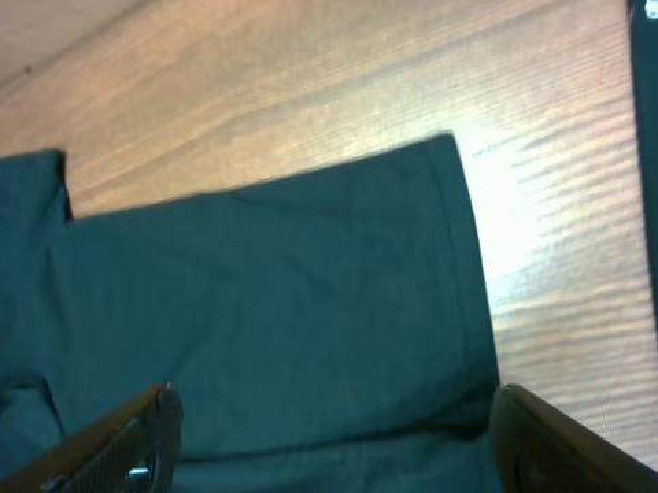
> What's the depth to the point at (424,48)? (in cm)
34.8 cm
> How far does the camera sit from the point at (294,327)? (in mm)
365 mm
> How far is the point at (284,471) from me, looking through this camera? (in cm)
35.8 cm
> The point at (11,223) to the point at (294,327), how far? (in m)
0.342 m
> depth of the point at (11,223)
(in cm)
47.5 cm
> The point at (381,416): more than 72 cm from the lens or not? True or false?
false
